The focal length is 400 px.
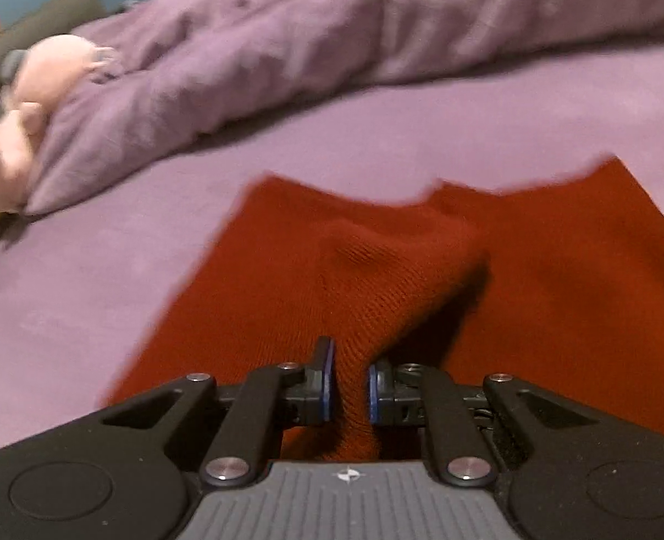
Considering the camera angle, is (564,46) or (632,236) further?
(564,46)

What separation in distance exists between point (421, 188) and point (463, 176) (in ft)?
0.103

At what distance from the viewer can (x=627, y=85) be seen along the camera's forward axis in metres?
0.266

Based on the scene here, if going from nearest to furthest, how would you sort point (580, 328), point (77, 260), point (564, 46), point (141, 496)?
point (141, 496) < point (580, 328) < point (564, 46) < point (77, 260)

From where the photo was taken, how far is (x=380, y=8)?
1.199ft

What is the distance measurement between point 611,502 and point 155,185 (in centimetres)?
56.1

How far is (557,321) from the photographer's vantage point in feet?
0.506

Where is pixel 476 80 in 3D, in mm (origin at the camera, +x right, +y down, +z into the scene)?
(146, -192, 365)

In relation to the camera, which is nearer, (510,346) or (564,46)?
(510,346)

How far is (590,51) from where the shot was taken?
1.053 ft

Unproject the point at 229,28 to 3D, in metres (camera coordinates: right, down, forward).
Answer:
(-0.146, -0.331, 0.486)

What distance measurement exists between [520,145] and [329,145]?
0.596 feet

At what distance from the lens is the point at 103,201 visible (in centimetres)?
56.6

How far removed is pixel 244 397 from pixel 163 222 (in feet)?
1.253

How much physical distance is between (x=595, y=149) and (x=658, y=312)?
0.495 feet

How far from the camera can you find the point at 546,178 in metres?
0.239

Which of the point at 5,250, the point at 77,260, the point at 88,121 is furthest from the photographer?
the point at 5,250

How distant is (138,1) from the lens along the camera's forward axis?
1801 millimetres

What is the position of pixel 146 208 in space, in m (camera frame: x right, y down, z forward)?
(-0.230, -0.074, 0.467)

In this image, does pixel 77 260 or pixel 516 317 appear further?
pixel 77 260

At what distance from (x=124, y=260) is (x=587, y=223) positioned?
1.376 ft

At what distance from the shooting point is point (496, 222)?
0.212 m

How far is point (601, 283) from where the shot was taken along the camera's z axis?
15.8cm
